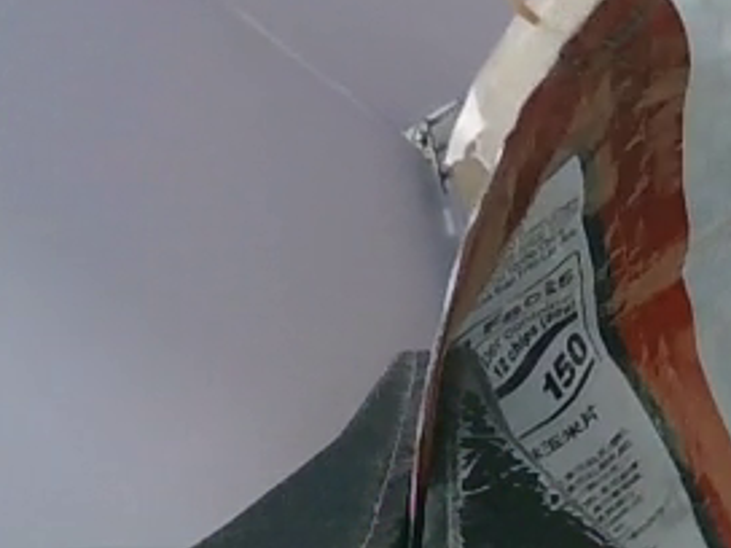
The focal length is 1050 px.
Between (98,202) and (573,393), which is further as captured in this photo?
(98,202)

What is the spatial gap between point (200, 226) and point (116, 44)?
12.1 cm

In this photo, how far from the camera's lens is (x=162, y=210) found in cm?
59.7

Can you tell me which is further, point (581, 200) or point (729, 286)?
point (729, 286)

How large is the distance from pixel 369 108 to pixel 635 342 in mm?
755

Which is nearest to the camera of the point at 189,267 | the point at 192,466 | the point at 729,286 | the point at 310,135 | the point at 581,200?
the point at 581,200

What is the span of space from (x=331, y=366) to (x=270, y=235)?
9.2cm

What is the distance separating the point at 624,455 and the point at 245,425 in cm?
43.7

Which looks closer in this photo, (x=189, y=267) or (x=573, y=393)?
(x=573, y=393)

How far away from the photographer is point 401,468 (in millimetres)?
99

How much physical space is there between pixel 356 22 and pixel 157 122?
0.789 feet

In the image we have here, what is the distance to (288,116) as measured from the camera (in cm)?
76.3

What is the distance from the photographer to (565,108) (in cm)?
13.1

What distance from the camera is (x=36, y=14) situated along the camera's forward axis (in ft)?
1.922

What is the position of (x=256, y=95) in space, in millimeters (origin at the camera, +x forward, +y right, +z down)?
(740, -75, -126)

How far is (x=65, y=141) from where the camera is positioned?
0.558 metres

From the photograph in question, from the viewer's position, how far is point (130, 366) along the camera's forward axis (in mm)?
523

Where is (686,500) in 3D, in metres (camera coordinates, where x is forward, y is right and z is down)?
(0.162, 0.050, 0.036)

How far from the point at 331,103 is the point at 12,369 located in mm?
425

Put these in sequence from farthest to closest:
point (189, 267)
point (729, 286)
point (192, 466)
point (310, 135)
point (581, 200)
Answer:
point (310, 135)
point (189, 267)
point (192, 466)
point (729, 286)
point (581, 200)

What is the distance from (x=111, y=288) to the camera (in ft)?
1.763

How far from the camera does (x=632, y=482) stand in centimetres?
15.1

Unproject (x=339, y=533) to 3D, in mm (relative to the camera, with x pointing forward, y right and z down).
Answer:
(84, -2, 20)
